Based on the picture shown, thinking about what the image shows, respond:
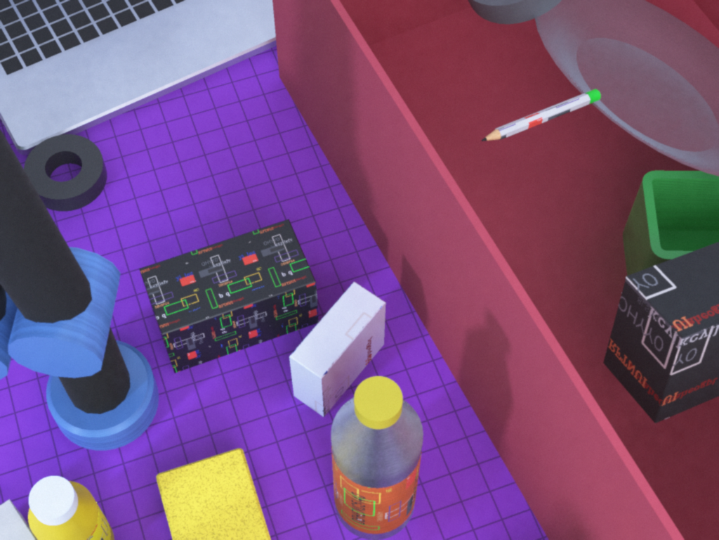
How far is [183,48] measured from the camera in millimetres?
1096

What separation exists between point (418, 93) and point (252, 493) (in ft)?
1.36

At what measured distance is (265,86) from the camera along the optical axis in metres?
1.09

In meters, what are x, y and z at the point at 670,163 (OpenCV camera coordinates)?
(0.274, -0.094, 1.044)

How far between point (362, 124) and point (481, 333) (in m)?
0.19

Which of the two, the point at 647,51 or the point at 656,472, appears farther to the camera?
the point at 647,51

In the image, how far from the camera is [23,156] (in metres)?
1.05

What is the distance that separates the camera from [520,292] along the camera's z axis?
0.73 m

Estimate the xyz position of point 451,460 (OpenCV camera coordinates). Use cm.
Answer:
(7.0, 14.6, 91.1)

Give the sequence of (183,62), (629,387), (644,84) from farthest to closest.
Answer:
1. (183,62)
2. (644,84)
3. (629,387)

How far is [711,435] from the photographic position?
0.92m

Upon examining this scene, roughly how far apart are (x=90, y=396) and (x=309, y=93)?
1.067 ft

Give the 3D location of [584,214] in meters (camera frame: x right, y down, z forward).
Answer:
(0.193, -0.047, 1.018)

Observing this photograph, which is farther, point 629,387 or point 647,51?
point 647,51

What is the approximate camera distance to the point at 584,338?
3.148 ft

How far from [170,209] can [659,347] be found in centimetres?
44.1

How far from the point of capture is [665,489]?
35.30 inches

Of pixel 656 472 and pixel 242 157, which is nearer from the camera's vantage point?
pixel 656 472

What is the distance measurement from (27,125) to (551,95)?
1.548ft

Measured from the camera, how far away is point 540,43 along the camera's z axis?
1.11 m

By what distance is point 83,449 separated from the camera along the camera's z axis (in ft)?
3.00

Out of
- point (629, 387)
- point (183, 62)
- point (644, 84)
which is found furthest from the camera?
point (183, 62)

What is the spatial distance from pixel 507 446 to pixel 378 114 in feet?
0.86
